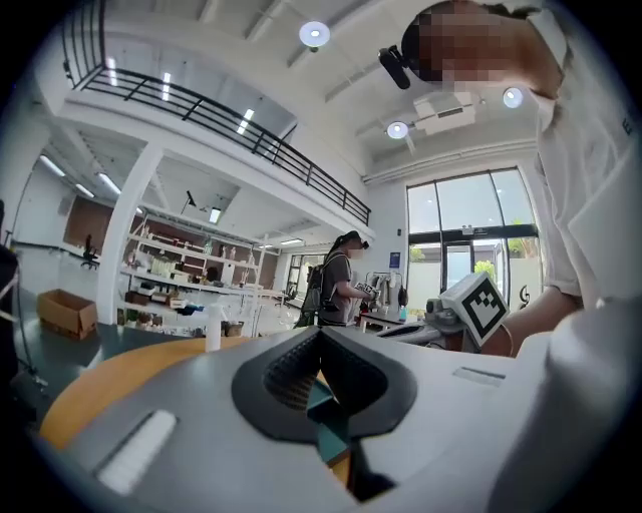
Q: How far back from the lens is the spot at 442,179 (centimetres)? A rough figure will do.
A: 336 centimeters
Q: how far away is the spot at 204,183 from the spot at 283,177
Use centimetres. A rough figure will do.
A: 159 centimeters
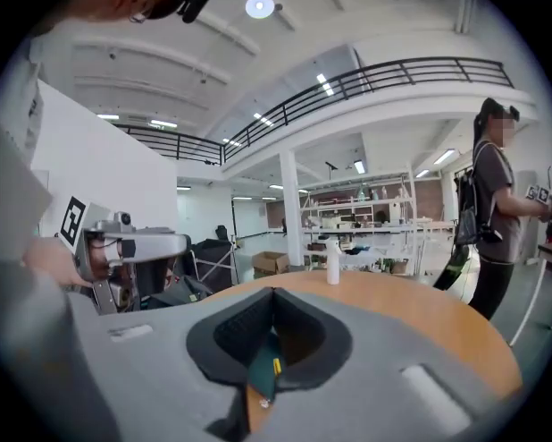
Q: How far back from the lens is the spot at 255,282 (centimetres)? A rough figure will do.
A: 66 centimeters
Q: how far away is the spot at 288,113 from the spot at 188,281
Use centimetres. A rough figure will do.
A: 310 centimeters
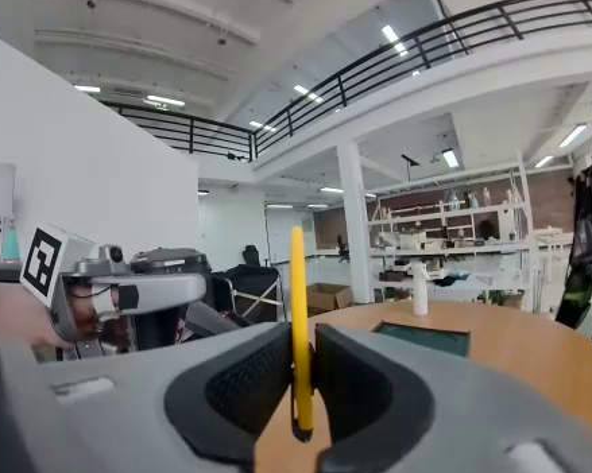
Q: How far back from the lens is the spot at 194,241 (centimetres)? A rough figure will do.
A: 191 centimeters
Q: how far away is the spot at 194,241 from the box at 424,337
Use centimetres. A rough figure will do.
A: 199 centimeters
